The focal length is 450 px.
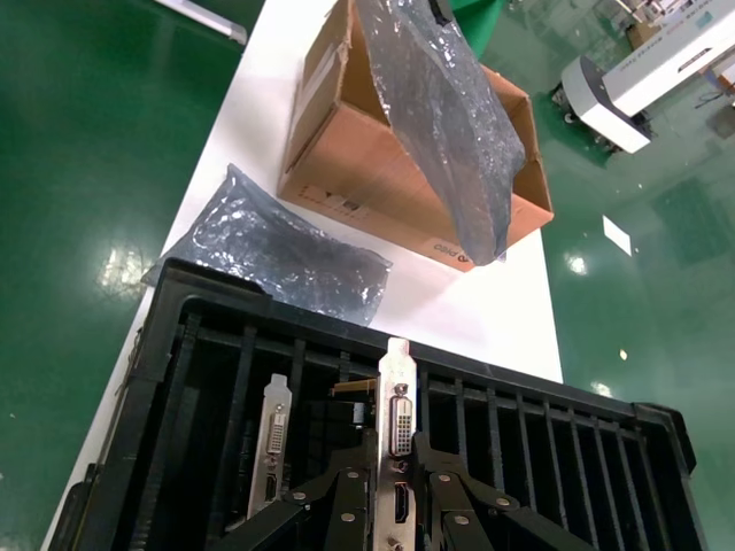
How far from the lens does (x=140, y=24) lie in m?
1.454

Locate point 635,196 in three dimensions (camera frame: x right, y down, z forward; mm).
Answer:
(1899, -584, 3190)

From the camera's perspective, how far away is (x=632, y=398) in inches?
82.10

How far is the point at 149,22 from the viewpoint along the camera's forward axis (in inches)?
58.24

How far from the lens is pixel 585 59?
298.8 centimetres

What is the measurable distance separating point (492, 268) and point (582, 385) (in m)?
1.475

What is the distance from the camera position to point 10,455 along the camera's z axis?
2.784ft

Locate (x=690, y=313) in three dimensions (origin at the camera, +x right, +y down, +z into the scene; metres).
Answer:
(2.060, 0.228, 2.858)

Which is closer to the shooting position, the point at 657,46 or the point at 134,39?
the point at 134,39

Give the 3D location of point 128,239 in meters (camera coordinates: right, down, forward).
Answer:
(-0.618, -0.100, 1.142)

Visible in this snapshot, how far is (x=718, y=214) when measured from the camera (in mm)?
4062

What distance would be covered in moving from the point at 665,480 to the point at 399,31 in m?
0.540

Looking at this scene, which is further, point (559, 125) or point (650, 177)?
point (650, 177)

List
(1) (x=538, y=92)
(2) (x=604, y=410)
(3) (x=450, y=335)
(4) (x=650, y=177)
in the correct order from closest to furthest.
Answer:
(2) (x=604, y=410) → (3) (x=450, y=335) → (1) (x=538, y=92) → (4) (x=650, y=177)

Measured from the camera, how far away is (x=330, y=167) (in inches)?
19.87

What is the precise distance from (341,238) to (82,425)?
753 mm

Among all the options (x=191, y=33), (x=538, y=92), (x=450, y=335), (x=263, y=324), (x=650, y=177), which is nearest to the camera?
(x=263, y=324)

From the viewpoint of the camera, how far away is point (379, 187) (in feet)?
1.740

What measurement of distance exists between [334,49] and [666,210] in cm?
371.4

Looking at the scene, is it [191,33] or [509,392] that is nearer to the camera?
[509,392]

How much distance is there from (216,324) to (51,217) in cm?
101.2

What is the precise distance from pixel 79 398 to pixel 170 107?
2.947 feet

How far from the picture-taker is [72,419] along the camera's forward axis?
92.4cm
